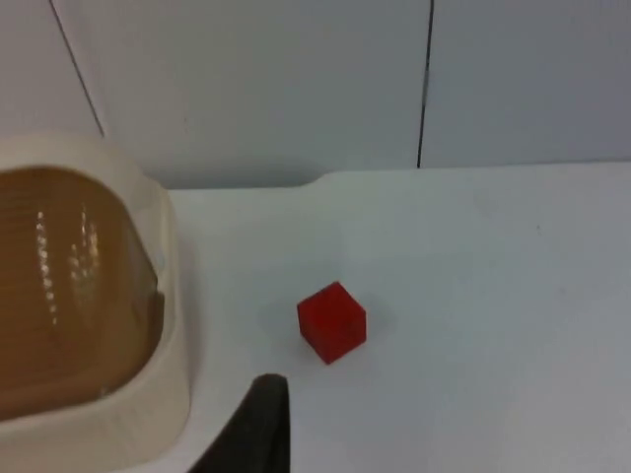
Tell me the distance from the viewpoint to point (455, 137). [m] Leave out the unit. 0.748
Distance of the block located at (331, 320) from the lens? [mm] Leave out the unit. 565
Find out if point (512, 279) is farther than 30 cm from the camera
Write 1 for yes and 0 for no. 1
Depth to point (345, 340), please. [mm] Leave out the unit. 578
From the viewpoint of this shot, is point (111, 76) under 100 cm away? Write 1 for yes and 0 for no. 1
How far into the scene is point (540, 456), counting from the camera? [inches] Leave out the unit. 20.3
